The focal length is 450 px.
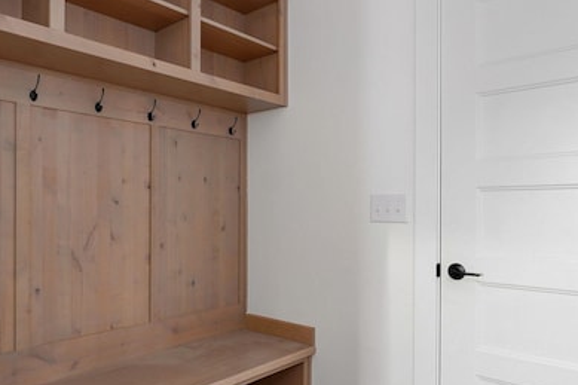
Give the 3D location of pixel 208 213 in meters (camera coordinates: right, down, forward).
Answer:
(-0.45, 0.12, 2.45)

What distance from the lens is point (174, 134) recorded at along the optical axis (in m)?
2.28

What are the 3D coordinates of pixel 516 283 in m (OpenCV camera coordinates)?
(0.86, 0.35, 1.83)

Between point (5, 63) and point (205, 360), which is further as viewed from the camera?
point (205, 360)

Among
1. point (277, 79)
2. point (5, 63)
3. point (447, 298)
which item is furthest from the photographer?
point (277, 79)

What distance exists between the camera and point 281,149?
100 inches

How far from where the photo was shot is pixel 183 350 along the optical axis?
2152 millimetres

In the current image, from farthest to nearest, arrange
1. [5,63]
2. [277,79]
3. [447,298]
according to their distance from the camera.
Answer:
[277,79], [447,298], [5,63]

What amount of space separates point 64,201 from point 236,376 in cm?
103

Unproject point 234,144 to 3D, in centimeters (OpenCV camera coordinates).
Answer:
(-33, -27, 263)

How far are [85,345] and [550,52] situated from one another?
2146 mm

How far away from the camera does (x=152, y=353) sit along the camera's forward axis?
2078 millimetres

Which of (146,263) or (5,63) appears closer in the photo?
(5,63)

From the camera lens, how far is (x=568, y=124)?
1.76 metres

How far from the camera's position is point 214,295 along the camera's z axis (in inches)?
96.8

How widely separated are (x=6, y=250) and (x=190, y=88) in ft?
3.46

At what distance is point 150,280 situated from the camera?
2.12 metres

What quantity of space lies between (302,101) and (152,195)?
936 mm

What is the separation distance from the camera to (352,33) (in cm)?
231

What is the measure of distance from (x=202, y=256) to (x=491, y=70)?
5.16 feet

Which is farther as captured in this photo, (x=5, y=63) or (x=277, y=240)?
(x=277, y=240)

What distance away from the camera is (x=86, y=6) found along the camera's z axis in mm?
1898

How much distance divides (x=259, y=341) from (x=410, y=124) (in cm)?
132
